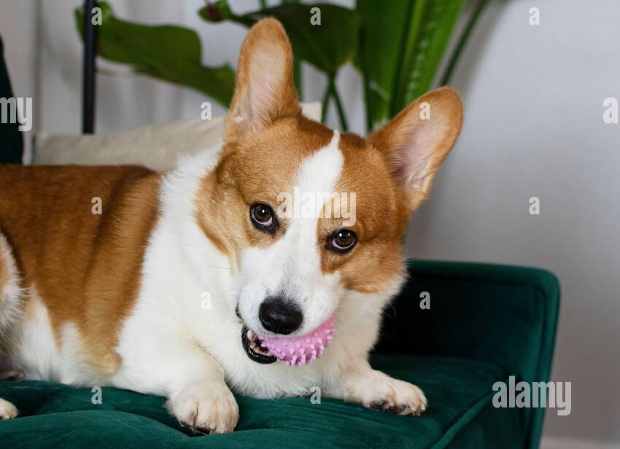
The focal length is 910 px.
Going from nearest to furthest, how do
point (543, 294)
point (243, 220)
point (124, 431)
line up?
point (124, 431), point (243, 220), point (543, 294)

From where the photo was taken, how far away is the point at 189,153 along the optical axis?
2.17 metres

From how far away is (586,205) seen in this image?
3050 mm

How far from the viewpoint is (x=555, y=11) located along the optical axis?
3.05 meters

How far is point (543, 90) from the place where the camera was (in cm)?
308

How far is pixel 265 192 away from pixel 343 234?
153mm

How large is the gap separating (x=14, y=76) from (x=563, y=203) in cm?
182

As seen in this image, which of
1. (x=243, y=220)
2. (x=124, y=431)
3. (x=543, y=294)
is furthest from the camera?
(x=543, y=294)

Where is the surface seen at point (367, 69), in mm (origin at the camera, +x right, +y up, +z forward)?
(181, 483, 2842)

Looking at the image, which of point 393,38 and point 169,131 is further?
point 393,38

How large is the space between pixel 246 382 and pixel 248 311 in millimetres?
248

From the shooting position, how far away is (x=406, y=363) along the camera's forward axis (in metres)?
1.98

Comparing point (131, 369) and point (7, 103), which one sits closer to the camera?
point (131, 369)

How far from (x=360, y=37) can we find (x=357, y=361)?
1.41 meters

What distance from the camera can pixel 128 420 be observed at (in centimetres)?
132

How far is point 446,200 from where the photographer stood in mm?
3210

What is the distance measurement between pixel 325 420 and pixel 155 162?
1013 millimetres

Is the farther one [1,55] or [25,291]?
[1,55]

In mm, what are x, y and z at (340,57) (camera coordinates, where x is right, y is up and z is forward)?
(88, 486, 2665)

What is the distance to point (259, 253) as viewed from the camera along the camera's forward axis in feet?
4.97

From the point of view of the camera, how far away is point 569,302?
3105 millimetres

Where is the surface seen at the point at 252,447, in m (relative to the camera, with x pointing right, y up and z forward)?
(-0.08, -0.30, 1.21)

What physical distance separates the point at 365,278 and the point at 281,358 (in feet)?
0.76
